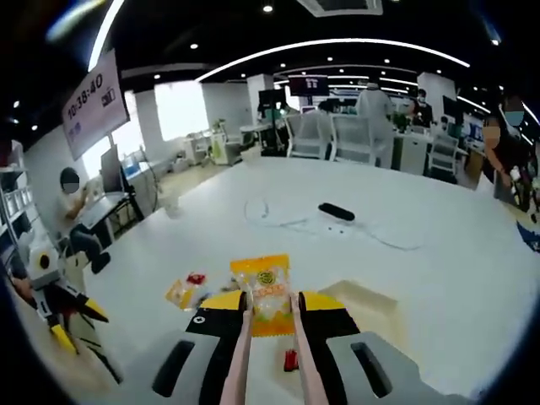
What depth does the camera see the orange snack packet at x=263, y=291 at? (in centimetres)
12.7 centimetres
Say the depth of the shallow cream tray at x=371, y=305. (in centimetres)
23.8 centimetres
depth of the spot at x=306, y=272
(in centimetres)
34.3 centimetres
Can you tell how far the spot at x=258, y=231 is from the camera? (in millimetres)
482 millimetres
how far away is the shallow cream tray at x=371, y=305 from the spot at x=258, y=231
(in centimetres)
33.6 centimetres
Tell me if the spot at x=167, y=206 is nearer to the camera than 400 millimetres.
no
